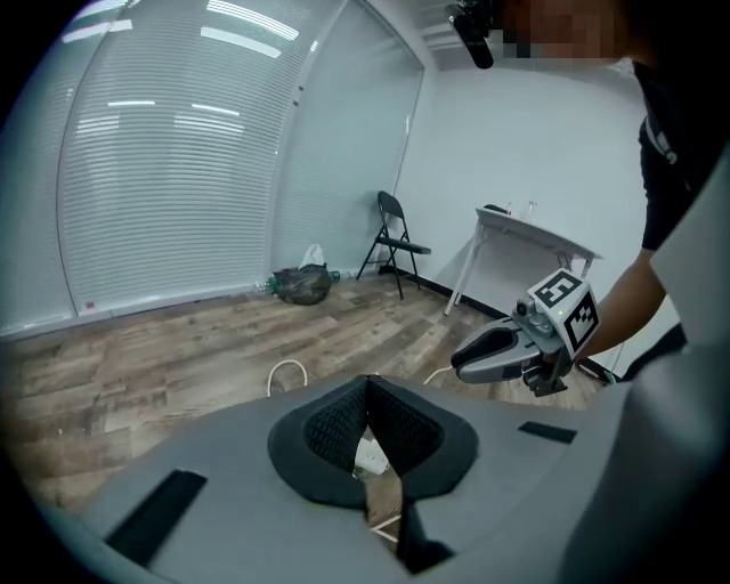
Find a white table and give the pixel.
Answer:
[537, 238]

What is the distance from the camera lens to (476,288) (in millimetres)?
1454

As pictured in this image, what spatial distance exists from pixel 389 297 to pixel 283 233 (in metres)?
0.857

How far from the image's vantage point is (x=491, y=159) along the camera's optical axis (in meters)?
1.135

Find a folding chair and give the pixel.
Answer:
[396,238]

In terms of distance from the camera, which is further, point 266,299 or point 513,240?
point 513,240

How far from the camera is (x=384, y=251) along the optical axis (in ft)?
6.014

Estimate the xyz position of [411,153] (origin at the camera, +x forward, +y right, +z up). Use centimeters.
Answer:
(142.5, 44.9, 138.5)

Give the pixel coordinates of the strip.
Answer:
(368, 457)

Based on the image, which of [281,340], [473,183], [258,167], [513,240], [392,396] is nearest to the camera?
[392,396]

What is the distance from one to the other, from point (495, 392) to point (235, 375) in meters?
0.966

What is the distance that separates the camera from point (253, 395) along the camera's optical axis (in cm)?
38.8

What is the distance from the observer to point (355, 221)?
53.37 inches

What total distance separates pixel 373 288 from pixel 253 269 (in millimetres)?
888

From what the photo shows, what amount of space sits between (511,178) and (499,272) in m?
0.855

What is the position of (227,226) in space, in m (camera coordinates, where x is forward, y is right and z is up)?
(0.698, -0.698, 0.327)

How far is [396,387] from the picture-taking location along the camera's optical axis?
0.285ft

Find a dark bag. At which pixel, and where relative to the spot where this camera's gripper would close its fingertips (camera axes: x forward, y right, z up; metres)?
(303, 283), offset (0.791, -0.346, 0.096)

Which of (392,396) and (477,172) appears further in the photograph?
(477,172)

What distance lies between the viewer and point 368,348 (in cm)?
70.6

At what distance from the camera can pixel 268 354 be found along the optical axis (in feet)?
1.779
